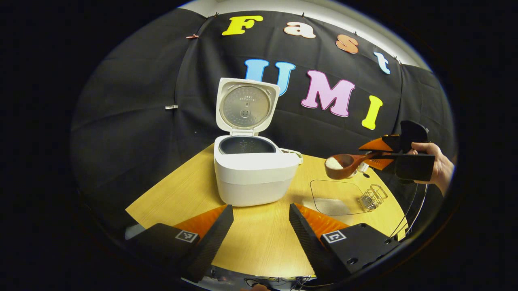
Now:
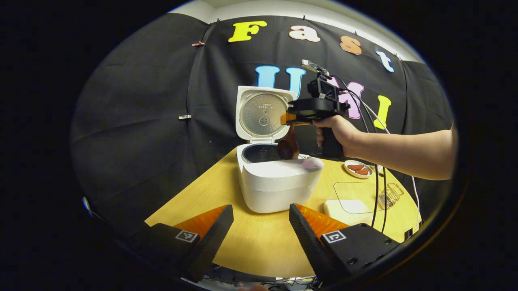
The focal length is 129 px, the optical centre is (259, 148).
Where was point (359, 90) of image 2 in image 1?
[349, 89]
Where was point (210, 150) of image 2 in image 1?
[194, 141]
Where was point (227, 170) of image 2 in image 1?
[207, 161]
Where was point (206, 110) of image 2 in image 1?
[193, 101]
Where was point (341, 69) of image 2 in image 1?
[333, 66]
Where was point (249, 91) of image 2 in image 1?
[231, 82]
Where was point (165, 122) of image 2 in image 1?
[152, 112]
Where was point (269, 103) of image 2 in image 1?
[251, 95]
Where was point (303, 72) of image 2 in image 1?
[293, 67]
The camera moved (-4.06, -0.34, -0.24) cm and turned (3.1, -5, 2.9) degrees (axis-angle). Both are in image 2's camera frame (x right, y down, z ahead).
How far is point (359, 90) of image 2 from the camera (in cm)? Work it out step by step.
In image 1: (349, 89)
Lens distortion: too large to triangulate
Estimated depth ≈ 62.2 cm
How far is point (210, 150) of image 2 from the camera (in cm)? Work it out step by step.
In image 1: (194, 141)
Lens distortion: too large to triangulate
Estimated depth ≈ 97.5 cm
